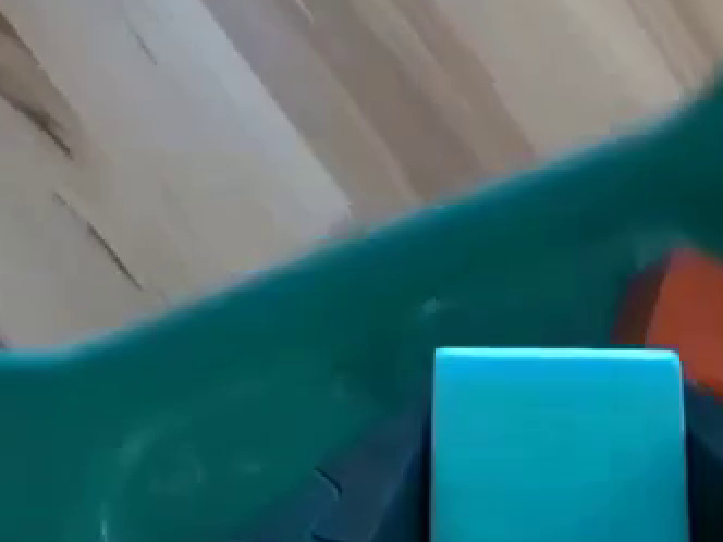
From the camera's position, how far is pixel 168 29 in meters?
0.206

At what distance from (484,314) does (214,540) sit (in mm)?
88

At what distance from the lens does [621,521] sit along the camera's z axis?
80mm

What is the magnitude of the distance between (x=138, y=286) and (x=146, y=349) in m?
0.026

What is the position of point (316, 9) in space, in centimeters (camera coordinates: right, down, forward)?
(-1.2, -7.4, 20.6)

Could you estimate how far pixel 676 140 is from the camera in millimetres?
151

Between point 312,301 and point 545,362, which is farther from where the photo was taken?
point 312,301

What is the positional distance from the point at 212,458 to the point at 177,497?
1.2cm

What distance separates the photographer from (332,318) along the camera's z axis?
0.603 feet

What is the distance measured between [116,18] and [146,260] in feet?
0.222

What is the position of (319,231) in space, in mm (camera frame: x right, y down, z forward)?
(-10, -10, 196)

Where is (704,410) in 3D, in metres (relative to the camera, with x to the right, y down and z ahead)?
(0.043, 0.018, 0.083)

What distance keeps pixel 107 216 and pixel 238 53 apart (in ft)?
0.185

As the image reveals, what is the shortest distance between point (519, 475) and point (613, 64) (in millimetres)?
158

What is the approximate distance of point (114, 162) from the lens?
200 millimetres

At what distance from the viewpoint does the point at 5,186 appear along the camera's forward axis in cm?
20.0

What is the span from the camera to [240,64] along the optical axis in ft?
0.669

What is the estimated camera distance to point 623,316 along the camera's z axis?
0.573 feet

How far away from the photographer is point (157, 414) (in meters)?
0.184

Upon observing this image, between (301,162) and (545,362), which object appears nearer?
(545,362)

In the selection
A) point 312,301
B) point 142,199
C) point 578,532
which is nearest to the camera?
point 578,532

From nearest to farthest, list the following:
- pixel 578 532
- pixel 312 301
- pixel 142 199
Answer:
pixel 578 532, pixel 312 301, pixel 142 199
